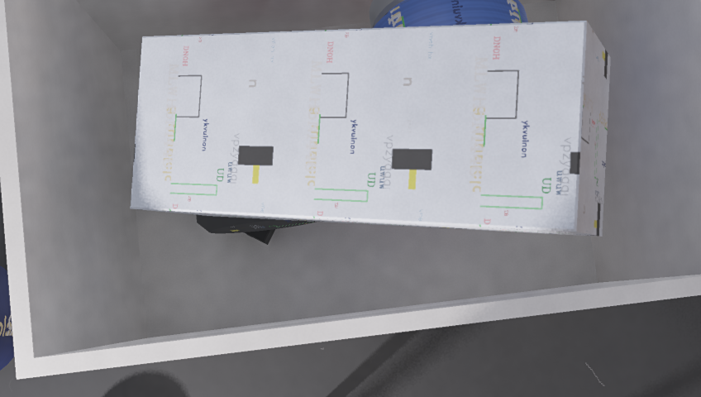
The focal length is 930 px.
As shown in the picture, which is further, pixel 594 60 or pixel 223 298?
pixel 223 298

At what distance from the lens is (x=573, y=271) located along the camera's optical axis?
0.589 metres

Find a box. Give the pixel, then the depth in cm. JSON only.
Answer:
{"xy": [379, 126], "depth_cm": 35.7}

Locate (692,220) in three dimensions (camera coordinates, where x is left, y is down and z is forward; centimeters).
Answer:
(-15.5, 1.0, 42.2)

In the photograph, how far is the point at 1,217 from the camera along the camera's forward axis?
0.592m

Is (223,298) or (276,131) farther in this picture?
(223,298)

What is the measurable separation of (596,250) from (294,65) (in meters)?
0.287

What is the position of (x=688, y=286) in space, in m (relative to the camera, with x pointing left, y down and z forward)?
(-0.135, 0.035, 0.372)

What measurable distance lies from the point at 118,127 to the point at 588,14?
0.948 feet

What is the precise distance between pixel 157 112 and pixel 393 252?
232 millimetres

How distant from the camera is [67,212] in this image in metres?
0.437

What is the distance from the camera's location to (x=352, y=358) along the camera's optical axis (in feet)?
1.917

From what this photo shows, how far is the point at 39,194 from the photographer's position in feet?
1.305

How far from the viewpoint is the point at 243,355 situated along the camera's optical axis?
58.4cm

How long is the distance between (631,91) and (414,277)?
7.16 inches

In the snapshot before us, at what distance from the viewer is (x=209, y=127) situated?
15.22 inches

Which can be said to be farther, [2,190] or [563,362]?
[563,362]

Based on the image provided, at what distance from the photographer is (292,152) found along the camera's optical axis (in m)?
0.371
